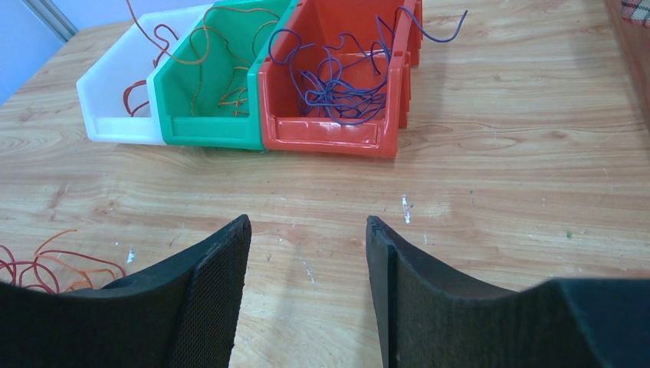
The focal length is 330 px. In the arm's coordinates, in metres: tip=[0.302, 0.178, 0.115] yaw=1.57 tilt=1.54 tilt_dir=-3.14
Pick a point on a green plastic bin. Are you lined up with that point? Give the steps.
Green plastic bin: pixel (208, 128)
Going straight down, the gripper lands at: (353, 301)
Offset right in the picture ~ -0.124 m
Offset up in the picture ~ 0.161 m
Picture right, in the arm's axes = (cos(yaw), sin(yaw)) = (cos(1.57), sin(1.57)) = (0.001, 1.000)
Picture up, in the arm's axes = (-sin(yaw), cos(yaw)) = (-1.000, 0.001)
Move = offset right * picture right + offset up * picture up = -0.124 * (0.001, 1.000) + 0.161 * (-1.000, 0.001) = (-0.161, -0.124) m
Goal = tip + move = (0.302, 0.178) + (-0.161, -0.124) = (0.141, 0.054) m
Distance to move = sqrt((-0.161)**2 + (-0.124)**2) = 0.203 m
Lined up (within 0.02 m)? 0.203 >= 0.02, so no
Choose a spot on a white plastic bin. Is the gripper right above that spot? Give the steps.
White plastic bin: pixel (123, 67)
Going straight down, the gripper lands at: (353, 301)
Offset right in the picture ~ -0.261 m
Offset up in the picture ~ 0.288 m
Picture right, in the arm's axes = (cos(yaw), sin(yaw)) = (cos(1.57), sin(1.57)) = (0.001, 1.000)
Picture up, in the arm's axes = (-sin(yaw), cos(yaw)) = (-1.000, 0.001)
Move = offset right * picture right + offset up * picture up = -0.261 * (0.001, 1.000) + 0.288 * (-1.000, 0.001) = (-0.288, -0.261) m
Goal = tip + move = (0.302, 0.178) + (-0.288, -0.261) = (0.014, -0.083) m
Distance to move = sqrt((-0.288)**2 + (-0.261)**2) = 0.389 m
Lined up (within 0.02 m)? 0.389 >= 0.02, so no
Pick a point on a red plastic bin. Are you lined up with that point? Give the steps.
Red plastic bin: pixel (321, 19)
Going straight down, the gripper lands at: (353, 301)
Offset right in the picture ~ -0.006 m
Offset up in the picture ~ 0.283 m
Picture right, in the arm's axes = (cos(yaw), sin(yaw)) = (cos(1.57), sin(1.57)) = (0.001, 1.000)
Picture up, in the arm's axes = (-sin(yaw), cos(yaw)) = (-1.000, 0.001)
Move = offset right * picture right + offset up * picture up = -0.006 * (0.001, 1.000) + 0.283 * (-1.000, 0.001) = (-0.283, -0.006) m
Goal = tip + move = (0.302, 0.178) + (-0.283, -0.006) = (0.019, 0.172) m
Distance to move = sqrt((-0.283)**2 + (-0.006)**2) = 0.283 m
Lined up (within 0.02 m)? 0.283 >= 0.02, so no
